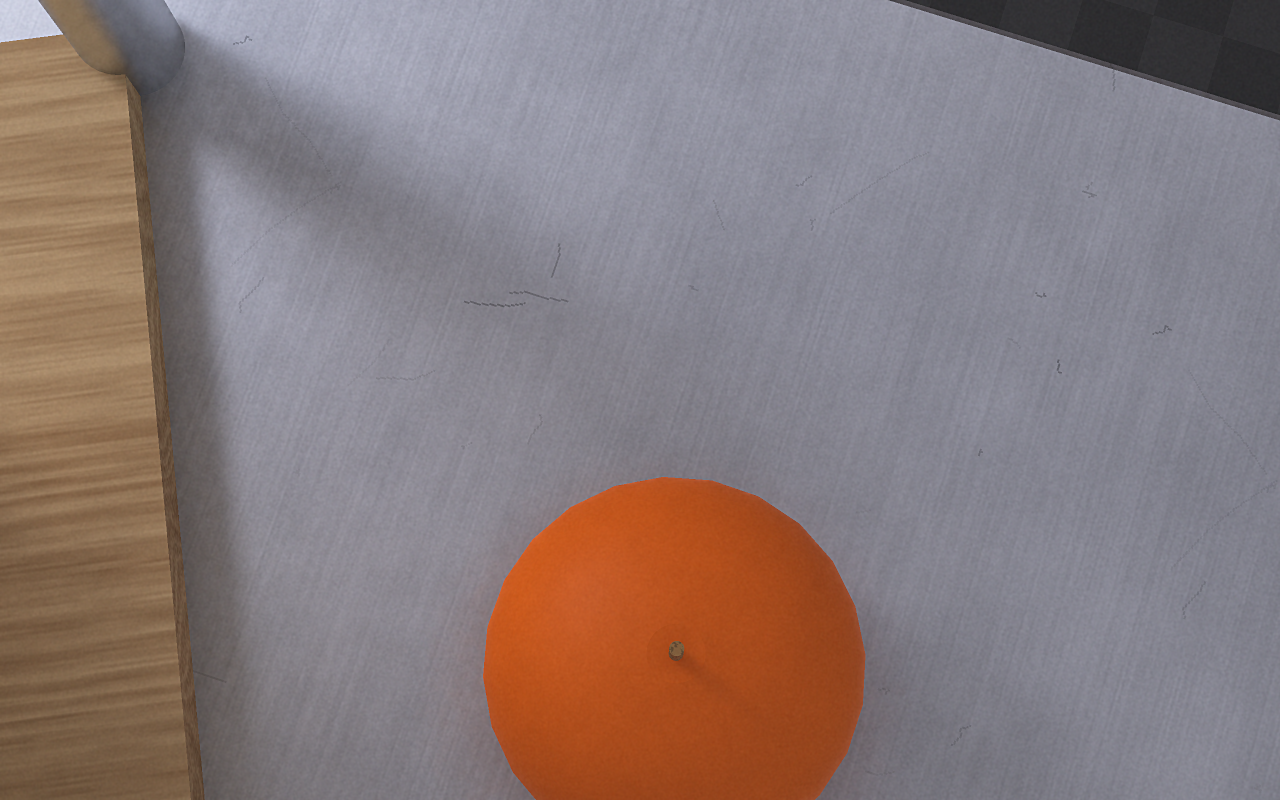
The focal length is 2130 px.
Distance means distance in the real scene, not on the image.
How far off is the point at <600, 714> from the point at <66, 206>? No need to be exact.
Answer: about 0.16 m
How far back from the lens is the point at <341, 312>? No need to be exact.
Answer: about 0.44 m
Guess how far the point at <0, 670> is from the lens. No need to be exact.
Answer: about 0.41 m
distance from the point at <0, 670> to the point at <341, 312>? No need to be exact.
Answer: about 0.10 m
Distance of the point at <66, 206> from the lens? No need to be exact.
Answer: about 0.43 m
